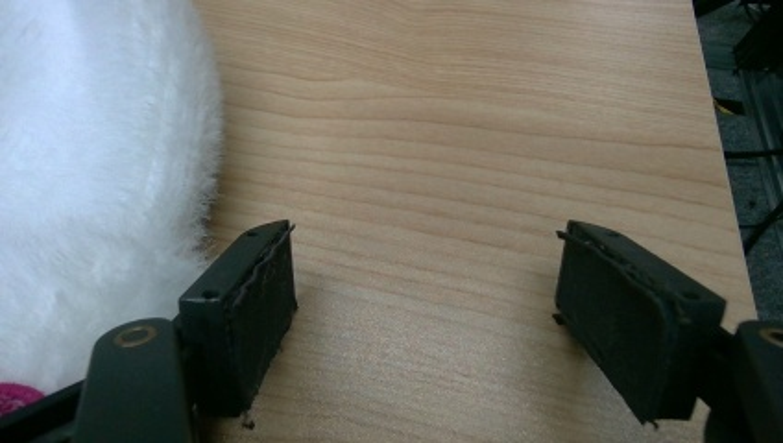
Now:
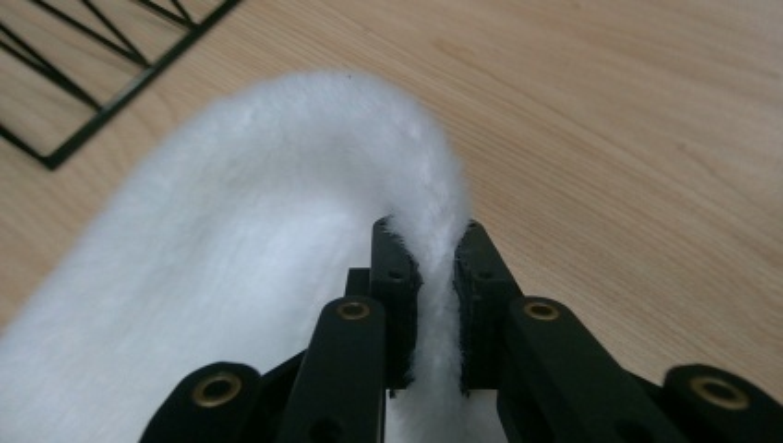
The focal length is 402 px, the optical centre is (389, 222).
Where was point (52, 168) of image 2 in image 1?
out of view
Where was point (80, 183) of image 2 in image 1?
out of view
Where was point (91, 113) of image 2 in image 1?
out of view
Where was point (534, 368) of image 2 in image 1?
on the gripper
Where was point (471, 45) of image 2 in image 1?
out of view
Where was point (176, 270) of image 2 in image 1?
out of view
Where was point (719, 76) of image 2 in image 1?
out of view
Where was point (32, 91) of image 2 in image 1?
out of view
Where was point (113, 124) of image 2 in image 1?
out of view
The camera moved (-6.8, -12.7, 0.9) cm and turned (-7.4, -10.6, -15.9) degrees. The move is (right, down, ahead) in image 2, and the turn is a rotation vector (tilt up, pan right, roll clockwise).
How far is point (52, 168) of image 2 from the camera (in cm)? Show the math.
Match in image 1: out of view, so can't triangulate
Estimated depth ≈ 17.7 cm
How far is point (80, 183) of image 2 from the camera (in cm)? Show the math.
Match in image 1: out of view, so can't triangulate
Estimated depth ≈ 17.4 cm
